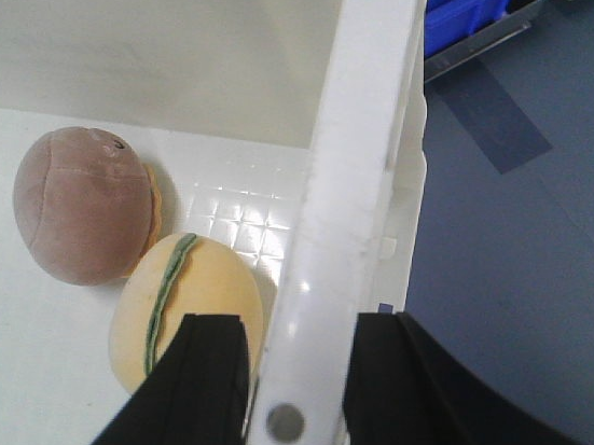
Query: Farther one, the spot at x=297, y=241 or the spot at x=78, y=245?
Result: The spot at x=78, y=245
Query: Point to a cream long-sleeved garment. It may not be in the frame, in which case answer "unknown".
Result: unknown
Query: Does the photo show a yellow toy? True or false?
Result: True
